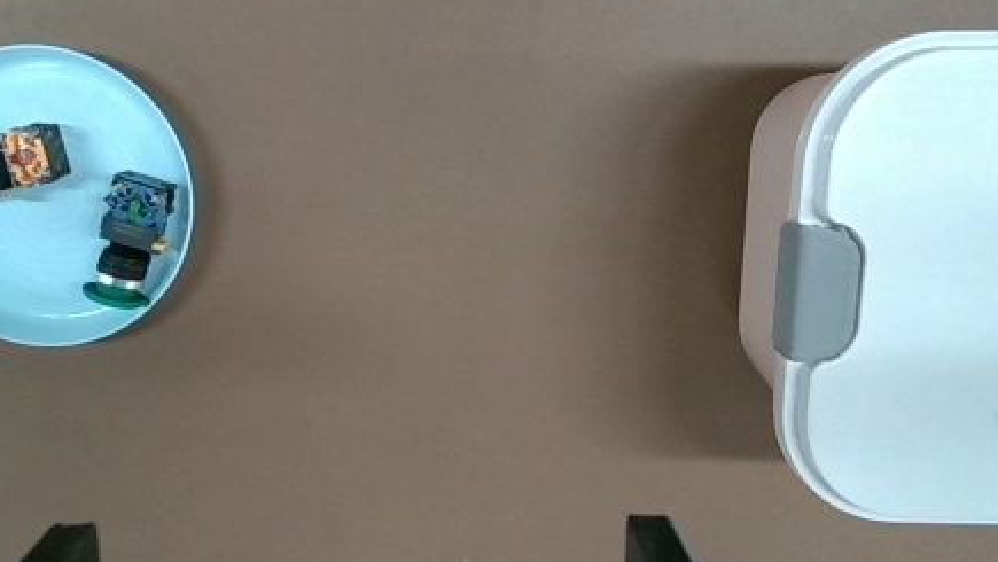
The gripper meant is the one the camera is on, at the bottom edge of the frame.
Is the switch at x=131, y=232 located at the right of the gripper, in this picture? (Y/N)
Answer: N.
